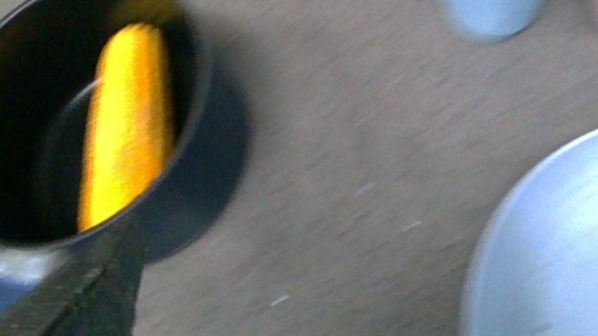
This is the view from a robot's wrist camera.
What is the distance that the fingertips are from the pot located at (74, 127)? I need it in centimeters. 35.5 cm.
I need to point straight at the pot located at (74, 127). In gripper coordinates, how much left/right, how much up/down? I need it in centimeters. 18.3 cm to the left, 15.0 cm down.
